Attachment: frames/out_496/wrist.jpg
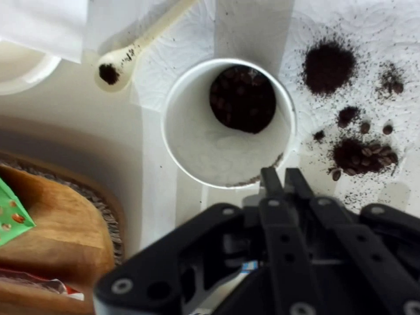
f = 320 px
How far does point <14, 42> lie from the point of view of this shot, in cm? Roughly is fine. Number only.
29
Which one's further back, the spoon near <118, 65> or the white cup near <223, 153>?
spoon
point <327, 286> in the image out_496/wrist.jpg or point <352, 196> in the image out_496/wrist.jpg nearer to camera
point <327, 286> in the image out_496/wrist.jpg
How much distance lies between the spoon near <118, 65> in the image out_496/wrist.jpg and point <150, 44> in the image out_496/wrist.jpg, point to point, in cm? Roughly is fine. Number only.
4
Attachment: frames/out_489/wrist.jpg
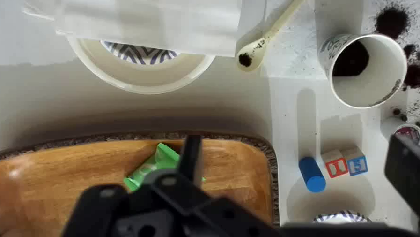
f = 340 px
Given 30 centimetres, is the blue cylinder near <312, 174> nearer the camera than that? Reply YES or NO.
NO.
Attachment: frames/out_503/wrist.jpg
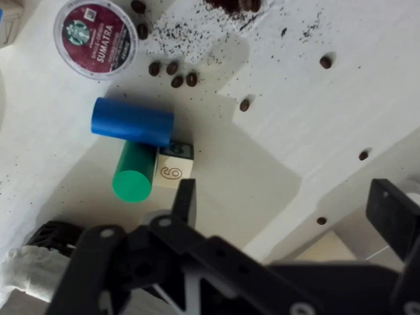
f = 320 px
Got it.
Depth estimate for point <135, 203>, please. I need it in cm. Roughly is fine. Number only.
31
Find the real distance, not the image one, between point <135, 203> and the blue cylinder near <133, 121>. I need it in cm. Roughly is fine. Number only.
10
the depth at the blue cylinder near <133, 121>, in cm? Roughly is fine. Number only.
24
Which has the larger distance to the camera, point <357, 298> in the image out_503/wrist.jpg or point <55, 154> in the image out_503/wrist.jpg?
point <55, 154> in the image out_503/wrist.jpg
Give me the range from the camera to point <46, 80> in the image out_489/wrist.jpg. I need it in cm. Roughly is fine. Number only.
53
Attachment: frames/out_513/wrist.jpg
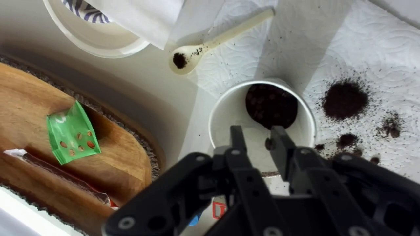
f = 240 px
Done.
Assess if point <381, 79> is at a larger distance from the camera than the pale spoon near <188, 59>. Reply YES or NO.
NO.
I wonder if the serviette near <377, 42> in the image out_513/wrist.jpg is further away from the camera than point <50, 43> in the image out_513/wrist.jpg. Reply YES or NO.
NO.
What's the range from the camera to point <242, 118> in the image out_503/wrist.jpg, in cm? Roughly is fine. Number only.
28
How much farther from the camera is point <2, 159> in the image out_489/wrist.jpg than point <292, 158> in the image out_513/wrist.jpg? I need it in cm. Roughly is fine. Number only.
38
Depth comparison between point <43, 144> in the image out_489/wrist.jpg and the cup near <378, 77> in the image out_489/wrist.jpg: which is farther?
point <43, 144> in the image out_489/wrist.jpg
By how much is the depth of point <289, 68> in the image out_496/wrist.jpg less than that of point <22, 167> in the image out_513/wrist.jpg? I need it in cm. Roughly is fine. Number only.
18
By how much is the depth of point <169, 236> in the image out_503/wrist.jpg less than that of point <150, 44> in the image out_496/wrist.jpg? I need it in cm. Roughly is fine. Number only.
19
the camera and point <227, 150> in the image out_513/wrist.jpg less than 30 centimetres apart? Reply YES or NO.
YES.
